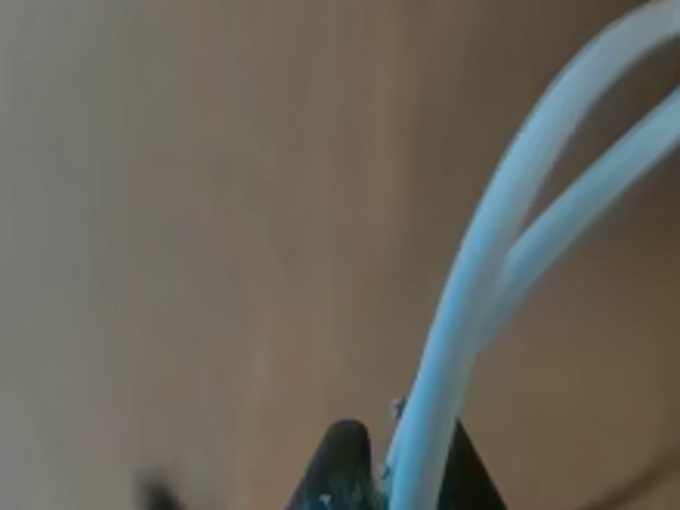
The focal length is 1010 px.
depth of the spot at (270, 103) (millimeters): 323
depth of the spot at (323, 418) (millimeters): 293
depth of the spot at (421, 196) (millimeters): 269
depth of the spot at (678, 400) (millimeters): 210
